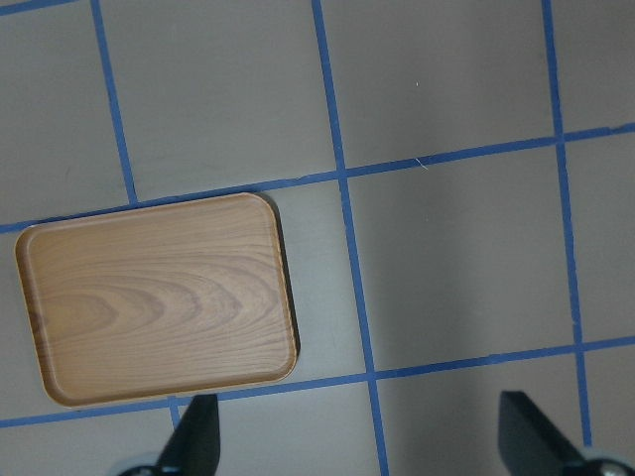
Q1. For this image, determine the depth of the spot at 206,362. A rough figure will do.
A1. 549 mm.

Q2. I'd like the distance from the camera to the spot at 416,212. A rough figure will do.
A2. 522 mm.

Q3. Could you estimate how far the spot at 351,457 is from the camera? A rough figure will do.
A3. 556 mm.

Q4. i need the depth for the spot at 617,307
A rough figure will do.
A4. 525 mm.

